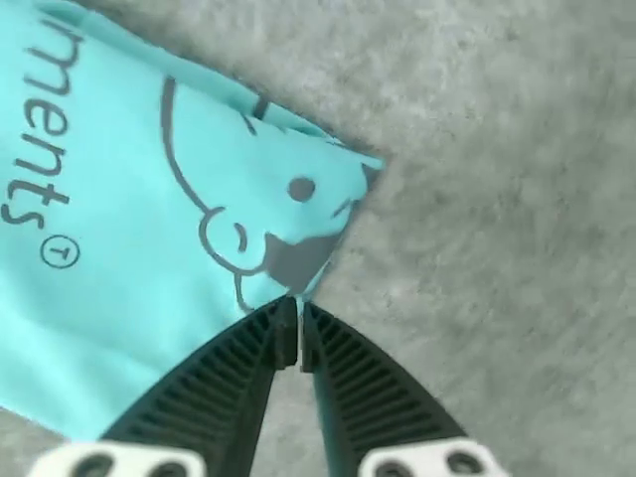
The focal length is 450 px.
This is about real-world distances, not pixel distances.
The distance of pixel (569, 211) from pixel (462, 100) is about six centimetres.
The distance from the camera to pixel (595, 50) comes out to sixteen centimetres.
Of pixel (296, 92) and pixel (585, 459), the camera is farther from pixel (585, 459).
